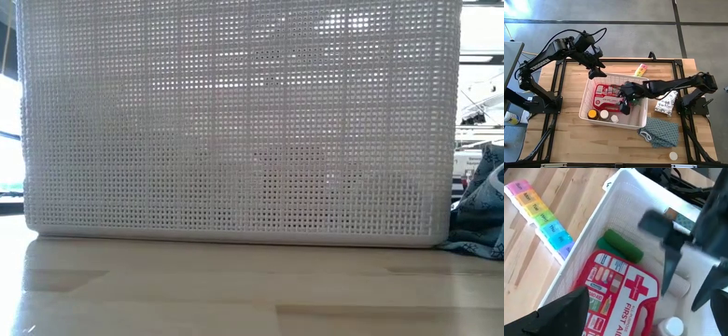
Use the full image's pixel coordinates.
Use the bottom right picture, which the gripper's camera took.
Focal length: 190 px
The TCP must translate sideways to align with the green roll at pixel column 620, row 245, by 4.5 cm left.
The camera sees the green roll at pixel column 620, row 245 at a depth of 42.4 cm.
